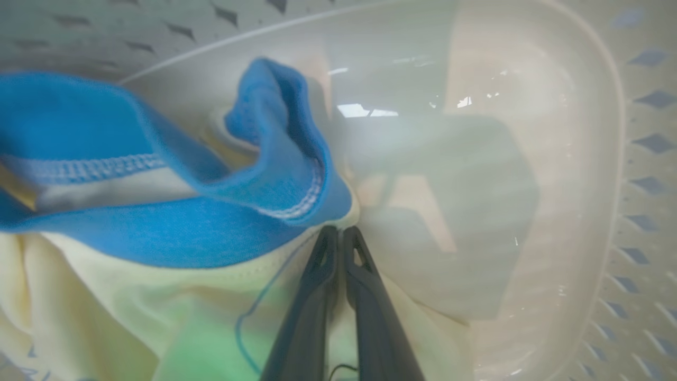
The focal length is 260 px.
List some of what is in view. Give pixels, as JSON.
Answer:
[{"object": "pale cream garment", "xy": [106, 306]}, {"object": "blue hemmed cloth", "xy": [158, 233]}]

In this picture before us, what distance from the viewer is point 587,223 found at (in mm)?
129

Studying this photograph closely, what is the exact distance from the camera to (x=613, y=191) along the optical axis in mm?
120

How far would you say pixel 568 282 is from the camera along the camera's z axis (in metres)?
0.140

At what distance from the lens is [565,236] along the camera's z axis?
13.3 cm

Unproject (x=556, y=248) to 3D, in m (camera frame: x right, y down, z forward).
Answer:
(0.117, 0.022, 0.134)

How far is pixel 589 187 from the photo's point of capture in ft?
0.406

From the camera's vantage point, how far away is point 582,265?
0.136 m

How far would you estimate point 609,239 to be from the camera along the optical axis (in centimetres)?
12.8

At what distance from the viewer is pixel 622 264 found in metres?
0.124

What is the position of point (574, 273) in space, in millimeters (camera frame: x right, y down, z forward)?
(132, 37, 138)
